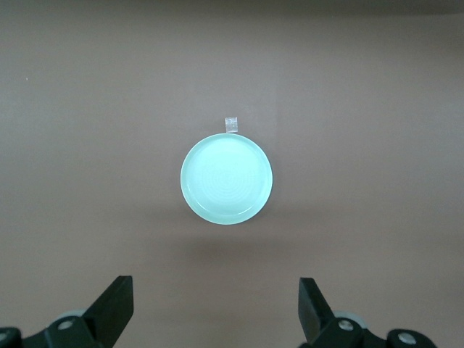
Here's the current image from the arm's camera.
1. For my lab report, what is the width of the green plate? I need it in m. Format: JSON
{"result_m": 0.186}
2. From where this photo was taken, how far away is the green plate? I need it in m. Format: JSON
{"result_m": 0.583}
